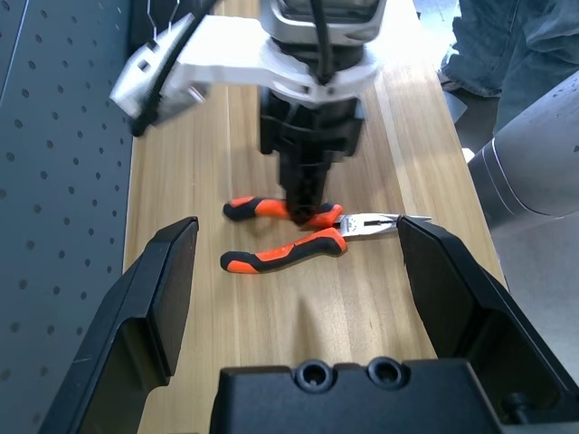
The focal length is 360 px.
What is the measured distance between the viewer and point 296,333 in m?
0.26

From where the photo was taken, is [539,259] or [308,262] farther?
[539,259]

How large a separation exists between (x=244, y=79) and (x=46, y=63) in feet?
0.58

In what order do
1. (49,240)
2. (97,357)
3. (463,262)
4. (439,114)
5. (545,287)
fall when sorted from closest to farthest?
(97,357) → (463,262) → (49,240) → (439,114) → (545,287)

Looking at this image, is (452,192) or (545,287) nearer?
(452,192)

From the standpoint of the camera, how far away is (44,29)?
0.854ft

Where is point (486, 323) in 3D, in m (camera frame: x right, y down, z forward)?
(0.047, 0.024, 0.081)

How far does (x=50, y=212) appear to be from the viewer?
0.24 metres

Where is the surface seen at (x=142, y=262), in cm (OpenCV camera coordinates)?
(-3.8, 1.1, 9.3)

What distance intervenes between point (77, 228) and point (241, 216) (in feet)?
0.41

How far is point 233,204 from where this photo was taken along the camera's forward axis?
30.5 centimetres

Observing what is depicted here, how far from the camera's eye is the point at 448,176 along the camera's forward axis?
0.937 feet

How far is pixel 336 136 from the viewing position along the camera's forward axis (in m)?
0.21

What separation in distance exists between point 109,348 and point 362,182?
255 mm

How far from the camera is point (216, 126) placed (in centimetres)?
35.0

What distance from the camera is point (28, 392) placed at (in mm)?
202

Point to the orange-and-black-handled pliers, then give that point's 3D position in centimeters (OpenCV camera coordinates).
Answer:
(303, 236), at (1.4, 1.3, 28.9)

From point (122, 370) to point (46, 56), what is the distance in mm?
277
